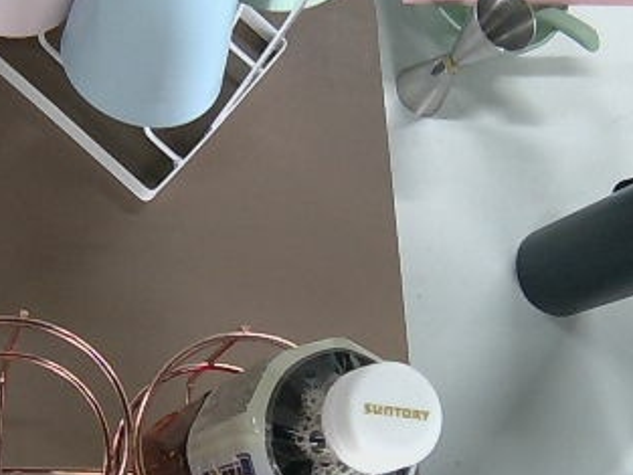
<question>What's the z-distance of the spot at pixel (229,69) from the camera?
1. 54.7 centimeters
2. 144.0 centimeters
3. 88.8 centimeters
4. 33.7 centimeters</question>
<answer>1</answer>
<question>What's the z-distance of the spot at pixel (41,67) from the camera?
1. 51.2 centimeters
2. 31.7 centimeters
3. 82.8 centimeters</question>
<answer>1</answer>
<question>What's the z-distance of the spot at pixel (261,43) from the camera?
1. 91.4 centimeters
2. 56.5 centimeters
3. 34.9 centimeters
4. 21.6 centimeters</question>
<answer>2</answer>
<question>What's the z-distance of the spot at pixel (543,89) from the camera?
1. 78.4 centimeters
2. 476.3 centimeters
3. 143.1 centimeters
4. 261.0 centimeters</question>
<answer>1</answer>
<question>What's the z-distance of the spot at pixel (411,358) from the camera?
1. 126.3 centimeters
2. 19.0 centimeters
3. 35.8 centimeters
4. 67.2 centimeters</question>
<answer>4</answer>
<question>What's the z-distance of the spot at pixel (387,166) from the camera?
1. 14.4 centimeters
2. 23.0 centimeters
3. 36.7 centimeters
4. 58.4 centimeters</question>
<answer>4</answer>
